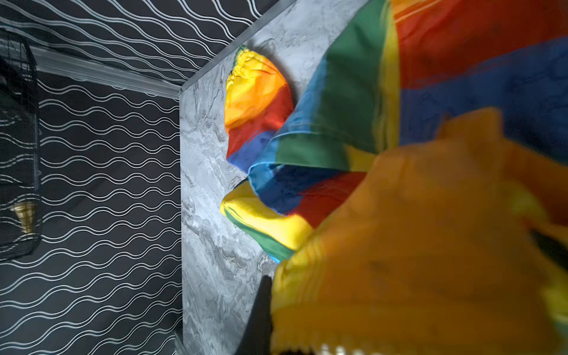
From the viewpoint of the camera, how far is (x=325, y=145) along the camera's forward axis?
13.7 centimetres

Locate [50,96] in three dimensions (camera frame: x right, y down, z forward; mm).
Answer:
(-523, -167, 464)

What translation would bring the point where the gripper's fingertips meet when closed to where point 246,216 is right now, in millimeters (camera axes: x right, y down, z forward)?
(-25, -11, 96)

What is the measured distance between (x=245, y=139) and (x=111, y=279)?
22.34 inches

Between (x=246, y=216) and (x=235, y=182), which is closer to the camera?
(x=246, y=216)

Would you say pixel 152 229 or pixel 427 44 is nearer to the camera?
pixel 427 44

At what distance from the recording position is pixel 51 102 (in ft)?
1.523

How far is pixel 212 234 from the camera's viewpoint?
0.448 m

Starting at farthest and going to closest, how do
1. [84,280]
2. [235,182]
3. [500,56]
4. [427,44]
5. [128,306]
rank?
[128,306] > [84,280] > [235,182] > [427,44] > [500,56]

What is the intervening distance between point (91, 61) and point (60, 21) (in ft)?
0.437

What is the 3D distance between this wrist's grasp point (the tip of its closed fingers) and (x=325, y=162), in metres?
0.079

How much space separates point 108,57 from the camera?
0.477 meters

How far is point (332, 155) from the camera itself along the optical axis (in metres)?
0.136

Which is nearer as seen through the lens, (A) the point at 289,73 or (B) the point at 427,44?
(B) the point at 427,44

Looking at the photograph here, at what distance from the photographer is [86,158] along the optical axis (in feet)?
1.657

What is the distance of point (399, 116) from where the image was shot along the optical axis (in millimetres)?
163

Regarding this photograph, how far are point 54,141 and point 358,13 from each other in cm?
66.2

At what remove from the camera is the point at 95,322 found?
513 millimetres

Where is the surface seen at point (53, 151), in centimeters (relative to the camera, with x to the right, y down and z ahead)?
(-51.7, -4.6, 46.6)

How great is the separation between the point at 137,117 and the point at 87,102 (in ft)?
0.357

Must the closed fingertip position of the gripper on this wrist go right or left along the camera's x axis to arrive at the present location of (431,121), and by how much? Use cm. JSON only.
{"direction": "right", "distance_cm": 12.2}

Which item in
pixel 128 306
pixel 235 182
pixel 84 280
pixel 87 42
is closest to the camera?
pixel 235 182

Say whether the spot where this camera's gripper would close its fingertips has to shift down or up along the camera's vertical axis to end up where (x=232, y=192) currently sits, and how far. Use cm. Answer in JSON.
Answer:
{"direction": "up", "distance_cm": 3.0}

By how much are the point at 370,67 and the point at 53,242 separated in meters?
0.705

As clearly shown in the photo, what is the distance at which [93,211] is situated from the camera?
0.512 meters

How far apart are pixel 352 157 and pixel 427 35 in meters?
0.108

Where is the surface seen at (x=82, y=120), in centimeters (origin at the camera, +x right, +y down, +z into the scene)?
(-48.4, -12.4, 50.1)
